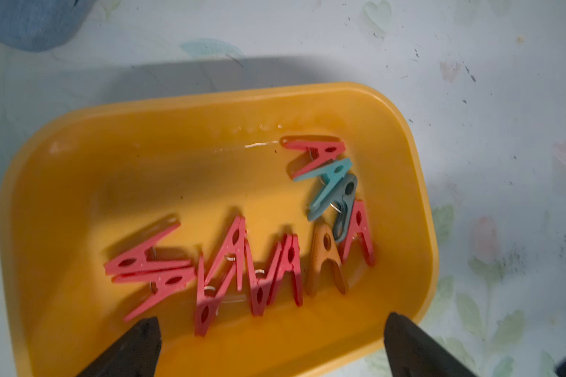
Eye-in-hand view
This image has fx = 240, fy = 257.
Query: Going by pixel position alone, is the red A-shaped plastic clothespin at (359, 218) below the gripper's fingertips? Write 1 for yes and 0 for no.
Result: 0
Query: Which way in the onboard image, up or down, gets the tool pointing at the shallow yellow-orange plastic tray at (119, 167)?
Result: up
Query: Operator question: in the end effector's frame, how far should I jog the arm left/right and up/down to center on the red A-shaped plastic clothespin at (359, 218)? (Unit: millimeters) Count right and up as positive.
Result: (80, -40)
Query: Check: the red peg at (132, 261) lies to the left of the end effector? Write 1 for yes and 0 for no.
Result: 1
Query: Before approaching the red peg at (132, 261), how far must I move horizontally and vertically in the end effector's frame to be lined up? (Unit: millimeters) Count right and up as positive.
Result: (-103, -41)
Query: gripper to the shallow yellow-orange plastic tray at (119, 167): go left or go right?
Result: left
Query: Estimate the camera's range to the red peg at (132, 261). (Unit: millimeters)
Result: 177
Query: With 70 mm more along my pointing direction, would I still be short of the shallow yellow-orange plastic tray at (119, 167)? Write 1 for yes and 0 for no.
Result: 1
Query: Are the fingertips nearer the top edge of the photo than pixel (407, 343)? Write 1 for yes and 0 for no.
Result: 1
